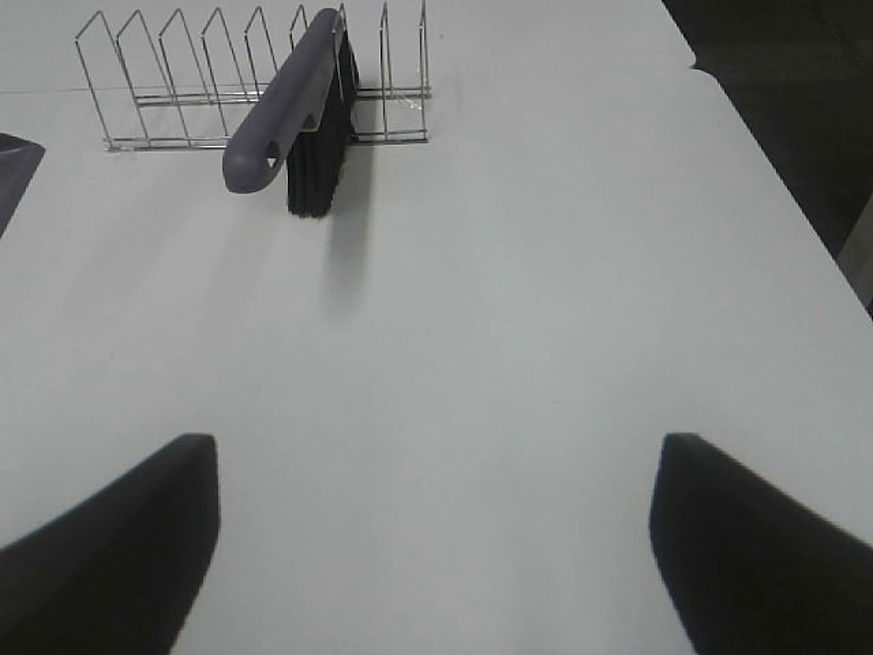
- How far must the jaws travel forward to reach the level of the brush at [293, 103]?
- Roughly 35.7 centimeters.
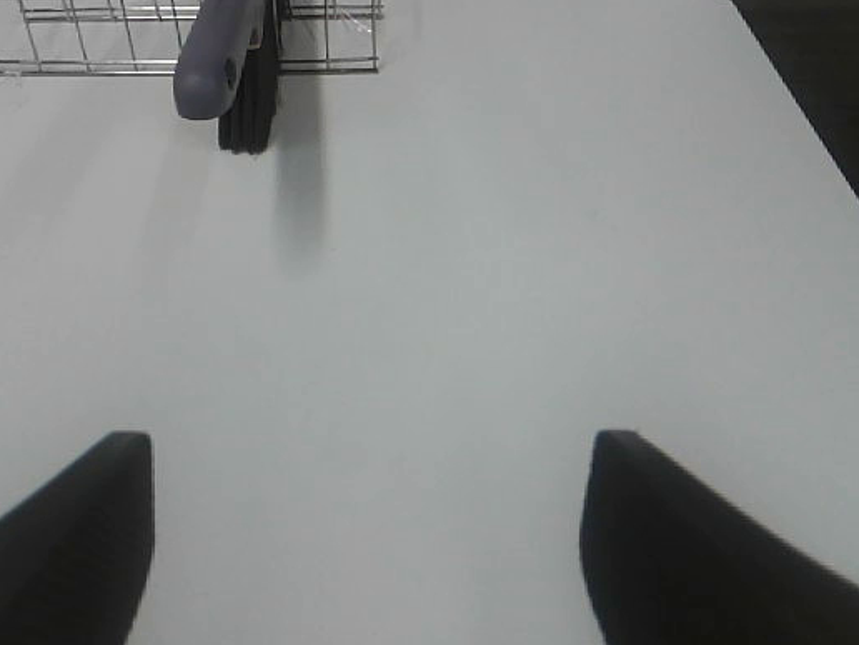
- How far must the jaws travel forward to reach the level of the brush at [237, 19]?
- Roughly 37.2 centimeters.
